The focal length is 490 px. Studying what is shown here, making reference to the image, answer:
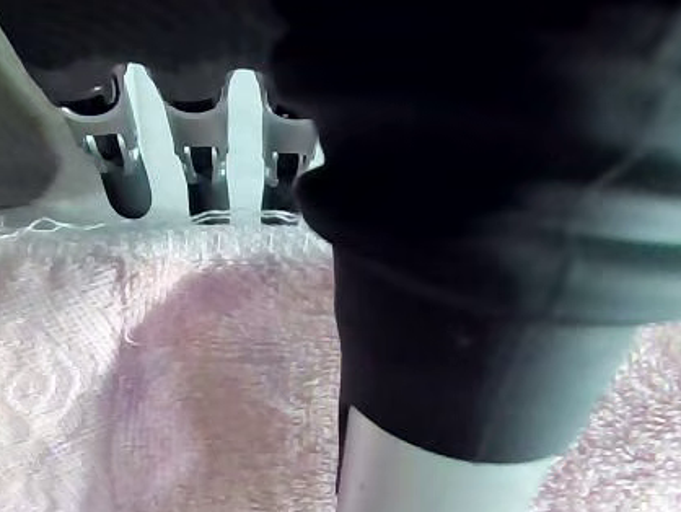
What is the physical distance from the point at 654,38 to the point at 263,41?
0.157 feet

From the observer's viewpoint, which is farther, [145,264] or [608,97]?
[145,264]

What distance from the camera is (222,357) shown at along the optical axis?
5.52 inches

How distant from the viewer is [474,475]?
6.7 centimetres

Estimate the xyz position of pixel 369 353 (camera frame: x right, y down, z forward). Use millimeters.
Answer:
(4, 13, 66)

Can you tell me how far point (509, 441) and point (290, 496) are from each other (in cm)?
8.5

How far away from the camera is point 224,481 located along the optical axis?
13.2 centimetres

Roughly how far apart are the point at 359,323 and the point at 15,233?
0.14 meters

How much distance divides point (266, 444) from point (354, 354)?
79mm

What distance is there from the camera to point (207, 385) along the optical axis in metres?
0.14

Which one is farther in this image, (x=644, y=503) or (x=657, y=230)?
(x=644, y=503)

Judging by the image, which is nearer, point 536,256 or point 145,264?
point 536,256

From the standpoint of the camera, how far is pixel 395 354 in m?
0.06

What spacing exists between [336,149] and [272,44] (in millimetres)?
18

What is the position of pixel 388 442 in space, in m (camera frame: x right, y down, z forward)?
(0.007, 0.027, 0.069)

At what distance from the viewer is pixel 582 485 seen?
12.9 centimetres

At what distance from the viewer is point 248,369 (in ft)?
0.46

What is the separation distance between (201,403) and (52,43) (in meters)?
0.10

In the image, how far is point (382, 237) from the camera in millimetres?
60

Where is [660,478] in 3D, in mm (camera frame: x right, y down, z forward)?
(83, 58, 130)

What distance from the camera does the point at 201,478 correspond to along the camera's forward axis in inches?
5.21
